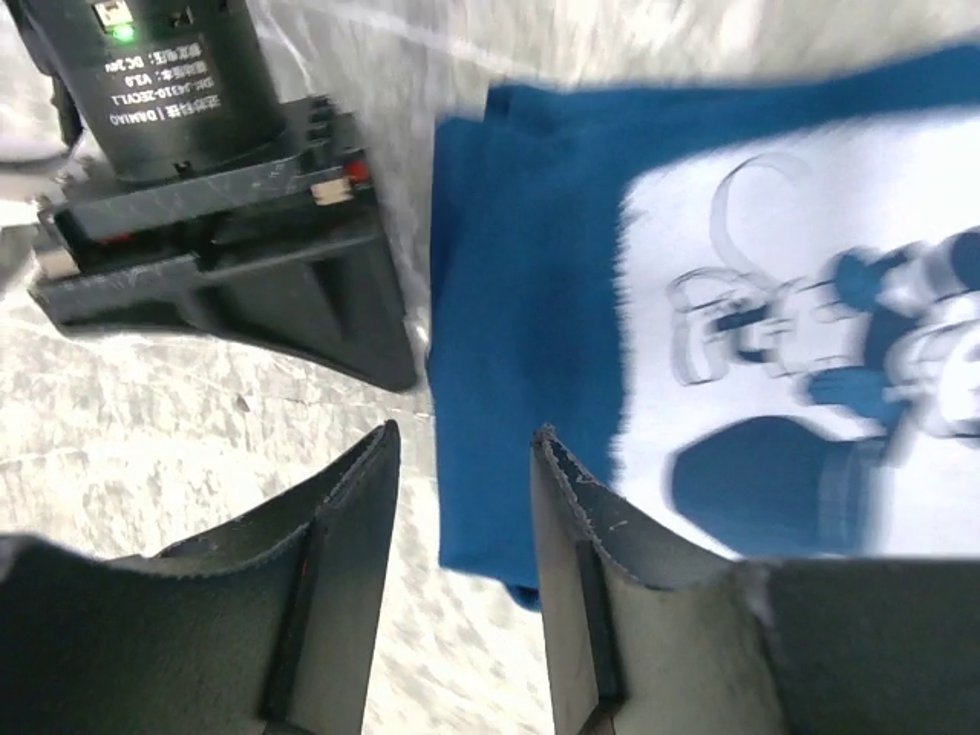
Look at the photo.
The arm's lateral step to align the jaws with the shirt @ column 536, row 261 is 26 millimeters to the right.
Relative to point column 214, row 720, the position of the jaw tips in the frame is higher.
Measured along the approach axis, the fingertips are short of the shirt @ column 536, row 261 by 129 millimeters.
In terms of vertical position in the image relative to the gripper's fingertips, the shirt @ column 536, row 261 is further up.
